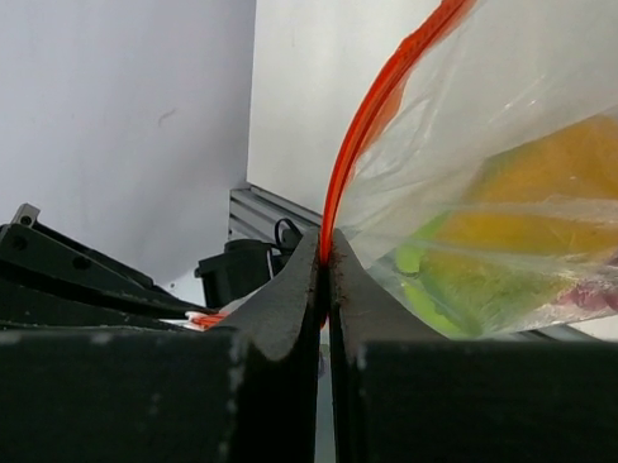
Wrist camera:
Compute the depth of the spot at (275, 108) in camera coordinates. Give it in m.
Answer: The camera is 0.666 m from the spot at (275, 108).
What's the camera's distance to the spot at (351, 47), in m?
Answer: 0.501 m, roughly.
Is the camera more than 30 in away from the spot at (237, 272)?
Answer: No
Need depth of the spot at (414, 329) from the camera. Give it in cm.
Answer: That's 8.5 cm.
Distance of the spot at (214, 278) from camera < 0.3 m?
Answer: No
